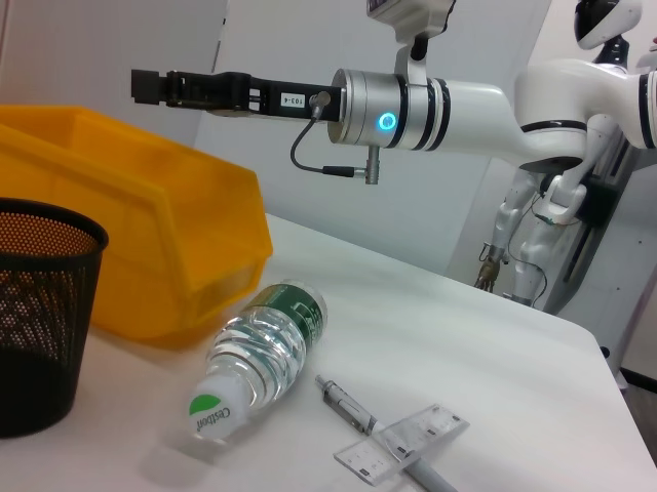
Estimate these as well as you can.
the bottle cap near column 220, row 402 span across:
3.3 cm
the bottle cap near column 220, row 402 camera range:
34.4 cm
